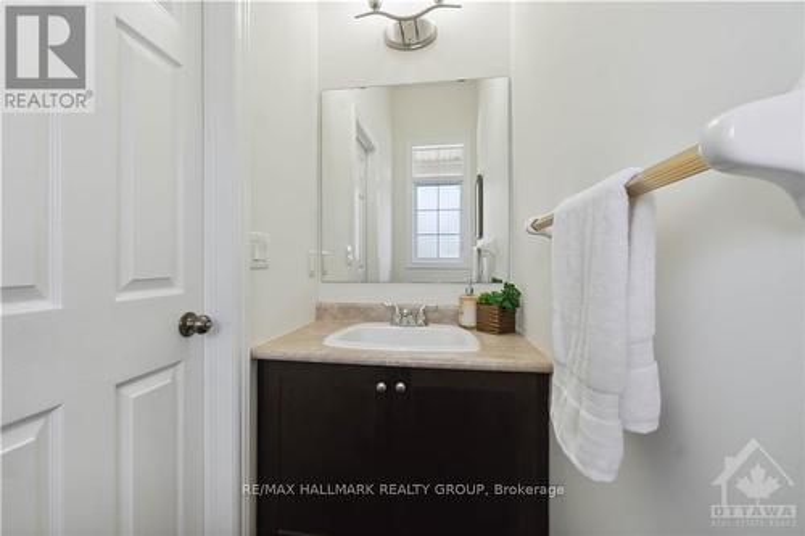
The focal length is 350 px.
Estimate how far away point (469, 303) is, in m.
1.460
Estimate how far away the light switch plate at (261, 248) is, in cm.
112.0
